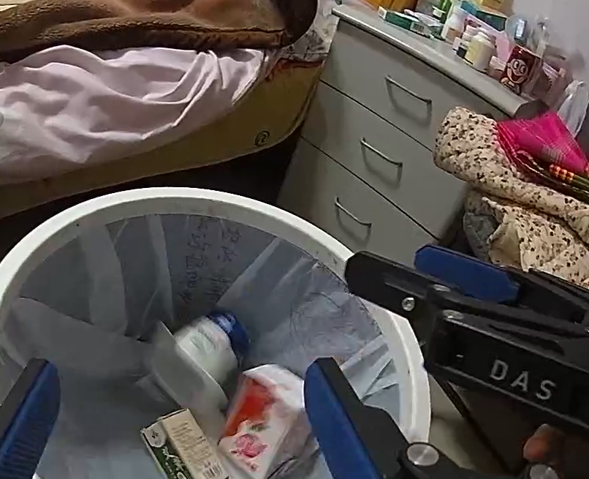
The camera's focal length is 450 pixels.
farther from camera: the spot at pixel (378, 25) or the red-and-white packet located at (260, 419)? spot at pixel (378, 25)
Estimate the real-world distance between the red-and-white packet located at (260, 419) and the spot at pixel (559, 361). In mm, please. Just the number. 227
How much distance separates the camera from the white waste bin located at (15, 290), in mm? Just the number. 193
